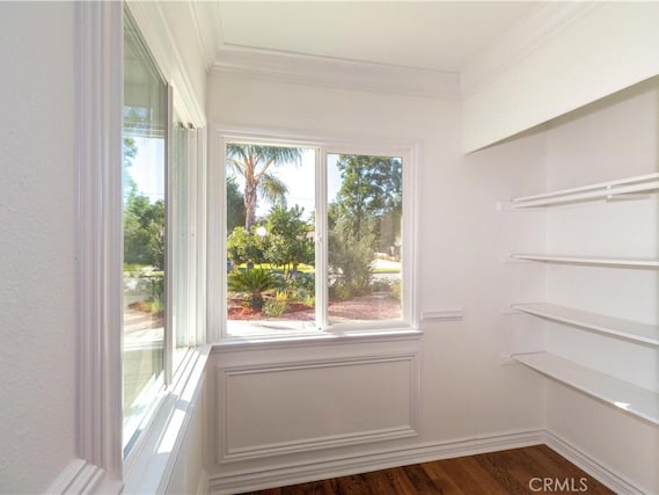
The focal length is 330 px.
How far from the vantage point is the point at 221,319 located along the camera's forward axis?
200 cm

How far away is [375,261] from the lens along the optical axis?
2.25 m

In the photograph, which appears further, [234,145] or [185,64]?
[234,145]

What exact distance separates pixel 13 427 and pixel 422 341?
6.95 ft

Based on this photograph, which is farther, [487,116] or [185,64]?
[487,116]

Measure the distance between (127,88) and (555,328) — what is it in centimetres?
281

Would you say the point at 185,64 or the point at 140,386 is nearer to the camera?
the point at 140,386

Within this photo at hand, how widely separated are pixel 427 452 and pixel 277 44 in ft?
8.95

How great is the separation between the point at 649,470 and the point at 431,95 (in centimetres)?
254

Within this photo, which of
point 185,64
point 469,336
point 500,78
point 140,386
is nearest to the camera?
point 140,386

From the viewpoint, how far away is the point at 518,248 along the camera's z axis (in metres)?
2.37

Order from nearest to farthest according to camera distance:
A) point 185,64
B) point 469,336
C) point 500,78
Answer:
point 185,64, point 500,78, point 469,336

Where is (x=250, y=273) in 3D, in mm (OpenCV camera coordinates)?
(-498, 162, 2091)

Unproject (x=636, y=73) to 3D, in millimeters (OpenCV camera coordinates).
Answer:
(1190, -673, 1252)

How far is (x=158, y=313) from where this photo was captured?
116cm

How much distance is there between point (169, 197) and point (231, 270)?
90 cm

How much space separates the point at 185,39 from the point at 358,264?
5.00ft

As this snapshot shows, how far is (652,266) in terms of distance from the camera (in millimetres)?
1474

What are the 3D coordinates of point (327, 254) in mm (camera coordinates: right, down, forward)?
(-13, 46, 2163)

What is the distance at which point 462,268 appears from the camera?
7.50 feet

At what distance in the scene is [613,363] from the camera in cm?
198

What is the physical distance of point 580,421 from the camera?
7.15 feet

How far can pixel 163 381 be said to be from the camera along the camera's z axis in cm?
126
